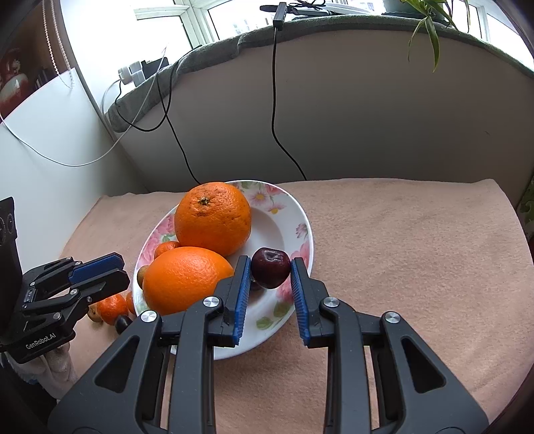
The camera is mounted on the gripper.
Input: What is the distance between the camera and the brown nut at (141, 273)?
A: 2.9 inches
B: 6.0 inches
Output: B
